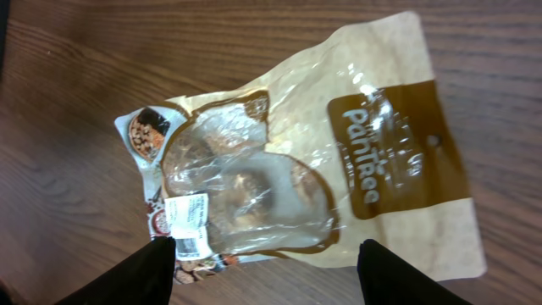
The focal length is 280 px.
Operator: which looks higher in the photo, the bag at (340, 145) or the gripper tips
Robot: The bag at (340, 145).
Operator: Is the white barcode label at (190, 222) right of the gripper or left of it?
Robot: Left.
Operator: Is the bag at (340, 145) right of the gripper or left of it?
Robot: Right.
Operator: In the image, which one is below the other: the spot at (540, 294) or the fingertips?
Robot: The spot at (540, 294).
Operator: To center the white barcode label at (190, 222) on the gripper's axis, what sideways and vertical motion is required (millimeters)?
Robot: Left by 58 millimeters / down by 59 millimeters.
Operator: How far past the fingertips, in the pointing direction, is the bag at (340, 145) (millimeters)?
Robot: 66 millimeters.
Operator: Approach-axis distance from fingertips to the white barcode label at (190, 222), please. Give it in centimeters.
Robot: 8.9 centimeters.
